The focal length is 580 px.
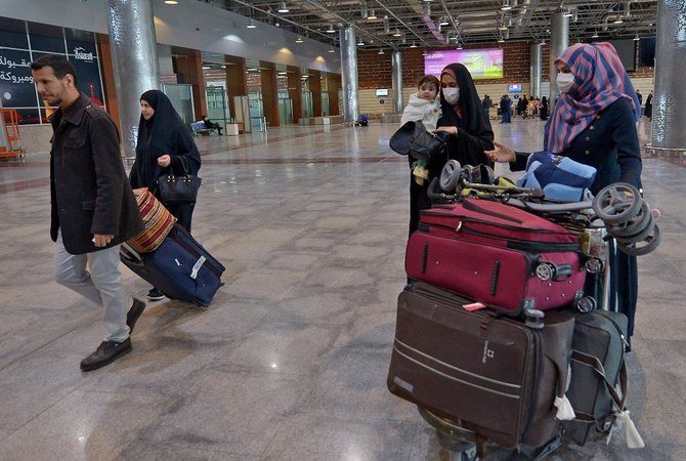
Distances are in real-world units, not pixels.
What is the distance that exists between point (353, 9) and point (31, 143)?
630 inches

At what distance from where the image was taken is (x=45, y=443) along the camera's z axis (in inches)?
90.2

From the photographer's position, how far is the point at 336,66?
130ft

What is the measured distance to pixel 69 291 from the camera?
13.9 ft

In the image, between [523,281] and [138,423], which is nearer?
[523,281]

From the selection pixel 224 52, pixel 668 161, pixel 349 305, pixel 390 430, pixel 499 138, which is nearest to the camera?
pixel 390 430

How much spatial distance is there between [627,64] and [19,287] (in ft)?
136

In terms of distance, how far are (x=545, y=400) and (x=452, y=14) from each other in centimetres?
3056

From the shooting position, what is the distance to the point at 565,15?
26.7m

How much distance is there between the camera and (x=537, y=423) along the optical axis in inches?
64.3

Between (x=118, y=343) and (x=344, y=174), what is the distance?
7.73m

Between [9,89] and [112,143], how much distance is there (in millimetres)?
16676

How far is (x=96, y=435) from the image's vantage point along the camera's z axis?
233 centimetres

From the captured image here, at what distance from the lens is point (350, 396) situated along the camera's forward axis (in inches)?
100

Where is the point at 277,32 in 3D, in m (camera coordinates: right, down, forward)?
(-3.32, -10.11, 29.64)

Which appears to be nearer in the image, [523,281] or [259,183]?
[523,281]

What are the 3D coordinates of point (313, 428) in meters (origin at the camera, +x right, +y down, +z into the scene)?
(-0.12, 0.79, 2.31)

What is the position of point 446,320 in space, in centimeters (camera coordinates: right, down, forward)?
(30, 26, 169)

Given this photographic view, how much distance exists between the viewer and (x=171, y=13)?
2059 cm

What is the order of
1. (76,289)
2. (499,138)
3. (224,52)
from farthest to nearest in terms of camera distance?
1. (224,52)
2. (499,138)
3. (76,289)

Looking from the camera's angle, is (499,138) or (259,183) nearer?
(259,183)

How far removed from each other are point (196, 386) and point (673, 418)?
2021 mm

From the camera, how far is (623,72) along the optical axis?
2.32 m
